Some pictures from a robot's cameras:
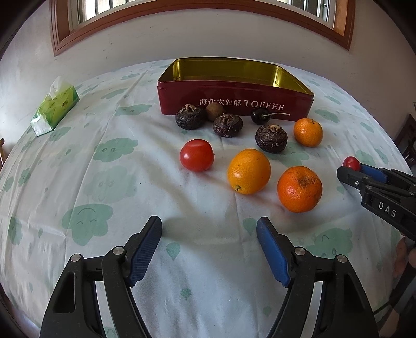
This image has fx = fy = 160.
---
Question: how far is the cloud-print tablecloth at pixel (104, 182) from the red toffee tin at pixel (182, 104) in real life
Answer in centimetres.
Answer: 13.9 cm.

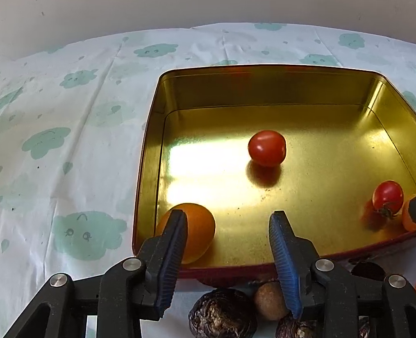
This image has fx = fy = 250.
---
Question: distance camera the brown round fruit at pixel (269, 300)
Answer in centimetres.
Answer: 12.5 cm.

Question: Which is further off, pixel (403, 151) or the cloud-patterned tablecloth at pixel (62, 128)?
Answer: The cloud-patterned tablecloth at pixel (62, 128).

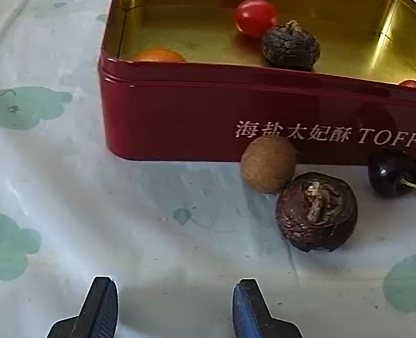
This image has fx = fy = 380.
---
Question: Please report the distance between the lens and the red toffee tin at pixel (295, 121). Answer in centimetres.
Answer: 16.7 cm.

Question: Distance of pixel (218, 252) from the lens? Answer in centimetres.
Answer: 14.7 cm.

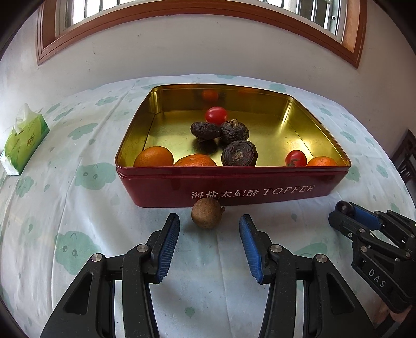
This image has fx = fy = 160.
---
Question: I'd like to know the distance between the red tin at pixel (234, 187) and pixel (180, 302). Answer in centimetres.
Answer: 9.8 cm.

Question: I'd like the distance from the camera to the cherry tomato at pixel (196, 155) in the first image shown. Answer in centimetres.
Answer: 13.8 cm.

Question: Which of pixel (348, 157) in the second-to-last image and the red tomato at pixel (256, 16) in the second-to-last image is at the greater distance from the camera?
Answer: The red tomato at pixel (256, 16) in the second-to-last image.

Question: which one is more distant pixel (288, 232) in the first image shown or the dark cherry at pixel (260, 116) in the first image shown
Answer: The dark cherry at pixel (260, 116) in the first image shown.

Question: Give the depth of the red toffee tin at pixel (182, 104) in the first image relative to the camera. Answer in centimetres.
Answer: 19.8 cm.

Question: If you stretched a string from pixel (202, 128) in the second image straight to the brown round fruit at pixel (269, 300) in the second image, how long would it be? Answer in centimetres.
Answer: 16.5 cm.

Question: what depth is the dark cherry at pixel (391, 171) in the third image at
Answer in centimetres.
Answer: 16.7 cm.

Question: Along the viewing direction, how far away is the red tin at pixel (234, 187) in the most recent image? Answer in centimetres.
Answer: 12.3 cm.

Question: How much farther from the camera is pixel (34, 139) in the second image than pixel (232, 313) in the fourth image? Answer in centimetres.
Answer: 16.2 cm.

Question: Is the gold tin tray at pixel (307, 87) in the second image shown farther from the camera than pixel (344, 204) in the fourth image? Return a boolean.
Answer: True

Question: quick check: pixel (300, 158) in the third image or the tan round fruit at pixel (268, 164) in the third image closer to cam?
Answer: The tan round fruit at pixel (268, 164) in the third image.

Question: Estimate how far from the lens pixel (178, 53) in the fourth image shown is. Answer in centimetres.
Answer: 43.1 cm.

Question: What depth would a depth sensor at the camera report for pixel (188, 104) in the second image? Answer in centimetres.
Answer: 24.9 cm.

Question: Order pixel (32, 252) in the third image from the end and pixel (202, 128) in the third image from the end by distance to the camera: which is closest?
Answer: Pixel (32, 252) in the third image from the end.

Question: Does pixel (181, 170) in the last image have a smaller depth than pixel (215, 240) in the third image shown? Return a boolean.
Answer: True

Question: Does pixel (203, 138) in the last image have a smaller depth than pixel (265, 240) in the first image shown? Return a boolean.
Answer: False

